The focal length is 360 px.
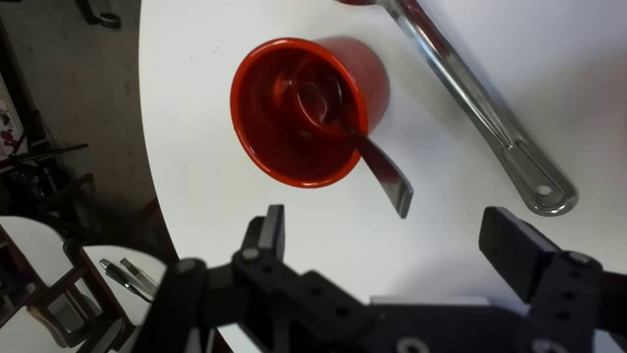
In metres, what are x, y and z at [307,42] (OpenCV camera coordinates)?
(-0.003, -0.071, 0.191)

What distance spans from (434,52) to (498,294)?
203mm

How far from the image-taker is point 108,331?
4.324 ft

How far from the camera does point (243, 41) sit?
299 millimetres

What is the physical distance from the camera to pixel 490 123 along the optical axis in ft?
0.78

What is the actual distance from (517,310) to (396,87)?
208 millimetres

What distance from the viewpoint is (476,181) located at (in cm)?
26.5

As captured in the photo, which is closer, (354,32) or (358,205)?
(354,32)

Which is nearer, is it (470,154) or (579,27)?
(579,27)

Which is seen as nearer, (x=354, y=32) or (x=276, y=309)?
(x=276, y=309)

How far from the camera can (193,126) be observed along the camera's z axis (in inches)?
14.31

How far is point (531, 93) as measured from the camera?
0.745 feet

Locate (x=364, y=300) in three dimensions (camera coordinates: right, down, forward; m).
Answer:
(0.052, 0.126, 0.365)

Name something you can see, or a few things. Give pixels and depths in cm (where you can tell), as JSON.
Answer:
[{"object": "red mug", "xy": [369, 73]}, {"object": "spoon", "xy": [383, 169], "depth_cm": 16.8}]

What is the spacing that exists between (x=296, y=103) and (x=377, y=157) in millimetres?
130

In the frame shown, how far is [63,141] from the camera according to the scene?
1.67 m

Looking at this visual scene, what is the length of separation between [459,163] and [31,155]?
1895mm

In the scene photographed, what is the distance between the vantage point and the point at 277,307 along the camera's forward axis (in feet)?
0.31
